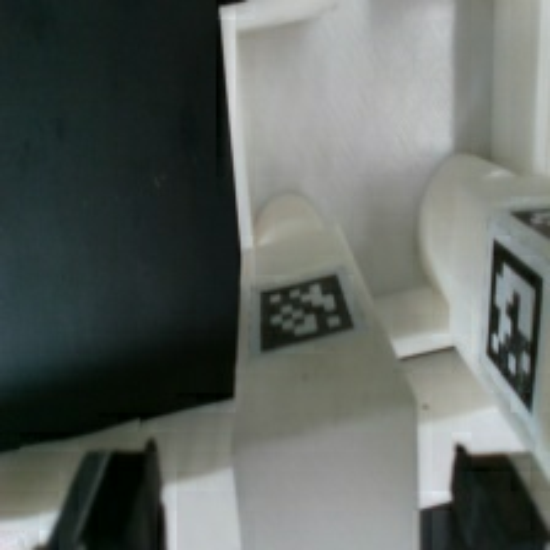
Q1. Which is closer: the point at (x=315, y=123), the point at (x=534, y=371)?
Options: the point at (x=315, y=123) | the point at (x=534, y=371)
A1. the point at (x=534, y=371)

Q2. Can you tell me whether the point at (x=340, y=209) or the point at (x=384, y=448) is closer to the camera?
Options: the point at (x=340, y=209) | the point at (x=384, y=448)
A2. the point at (x=384, y=448)

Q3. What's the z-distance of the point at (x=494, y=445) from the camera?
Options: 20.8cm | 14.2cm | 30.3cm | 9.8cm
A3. 14.2cm

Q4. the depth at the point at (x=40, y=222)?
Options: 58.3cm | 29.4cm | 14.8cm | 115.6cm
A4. 14.8cm

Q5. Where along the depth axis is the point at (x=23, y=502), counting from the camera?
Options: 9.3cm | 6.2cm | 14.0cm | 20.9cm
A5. 14.0cm

